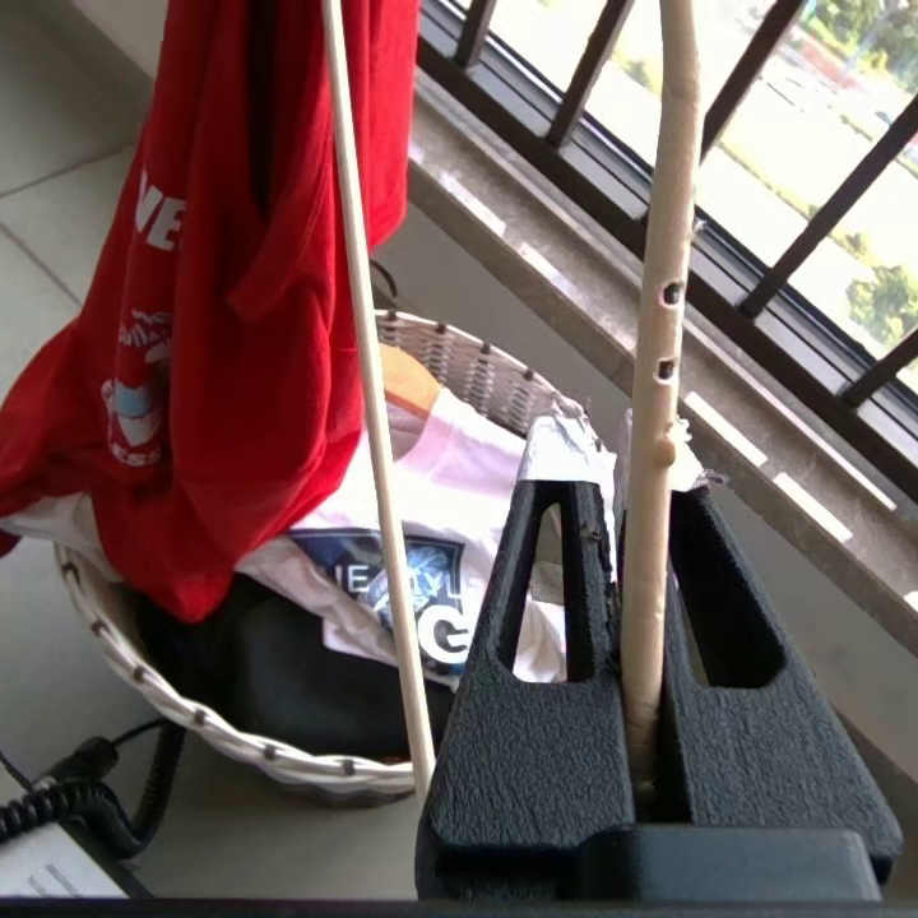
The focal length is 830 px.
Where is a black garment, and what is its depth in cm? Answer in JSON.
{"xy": [311, 696], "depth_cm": 51.0}
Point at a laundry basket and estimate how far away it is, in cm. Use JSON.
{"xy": [476, 371], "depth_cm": 67.7}
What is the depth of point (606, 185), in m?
0.827
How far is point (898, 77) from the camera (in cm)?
64.1
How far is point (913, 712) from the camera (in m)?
0.855
